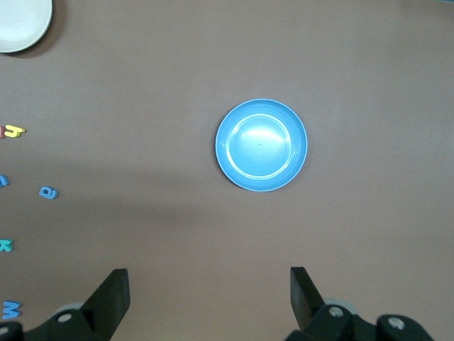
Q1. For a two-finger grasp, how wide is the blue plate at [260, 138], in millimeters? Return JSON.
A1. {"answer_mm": 197}

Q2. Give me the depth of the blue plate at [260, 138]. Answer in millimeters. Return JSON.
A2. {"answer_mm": 601}

